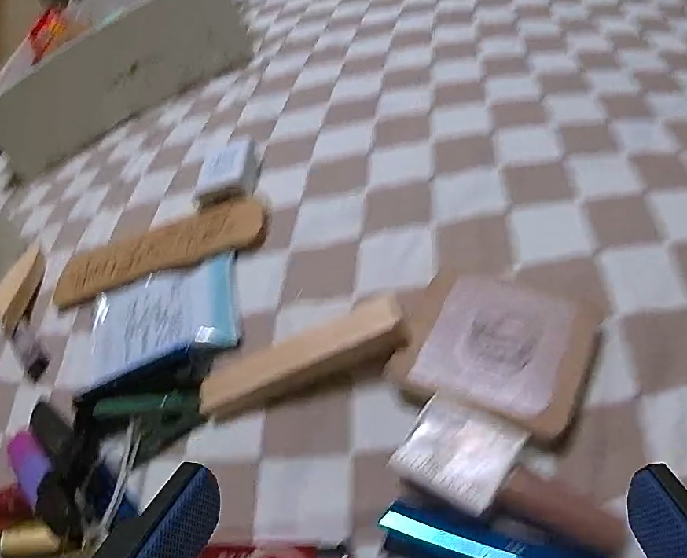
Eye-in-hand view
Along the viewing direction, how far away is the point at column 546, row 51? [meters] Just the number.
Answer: 0.342
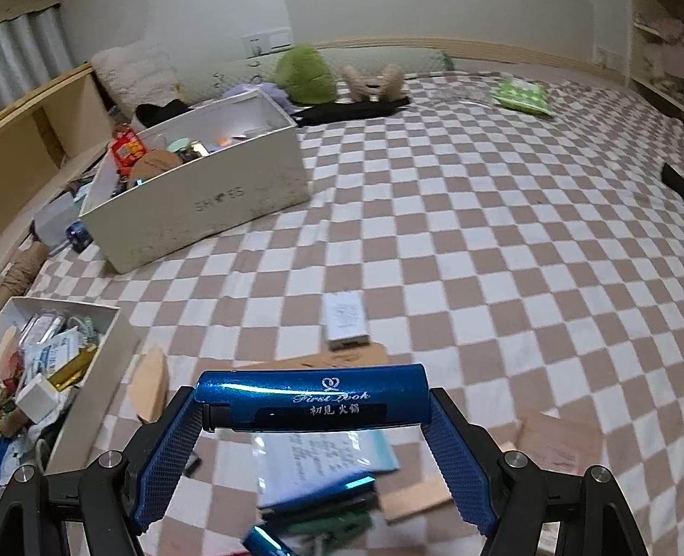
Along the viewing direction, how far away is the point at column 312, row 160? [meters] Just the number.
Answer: 0.530
